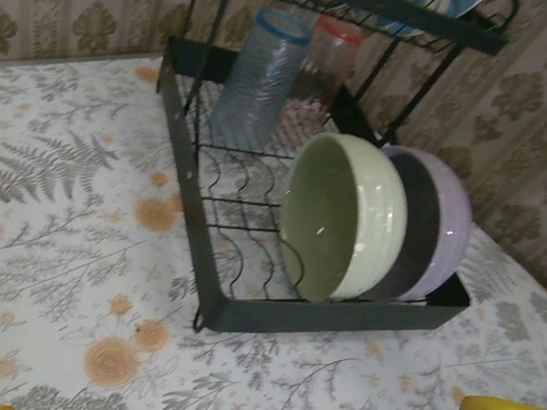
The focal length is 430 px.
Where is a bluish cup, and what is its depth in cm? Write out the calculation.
Location: (251, 80)
Edge pixels: (233, 66), (290, 91)
Span in pixels = sqrt((290 - 233)^2 + (91 - 66)^2) = 62 px
Real span ≈ 7.1 cm
Depth = focal length * real span / span in pixels = 430 * 7.1 / 62 = 49.2 cm
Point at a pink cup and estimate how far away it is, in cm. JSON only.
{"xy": [327, 58], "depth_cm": 53.0}
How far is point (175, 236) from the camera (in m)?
0.451
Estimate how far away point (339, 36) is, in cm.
51.1
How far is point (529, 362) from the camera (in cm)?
52.6
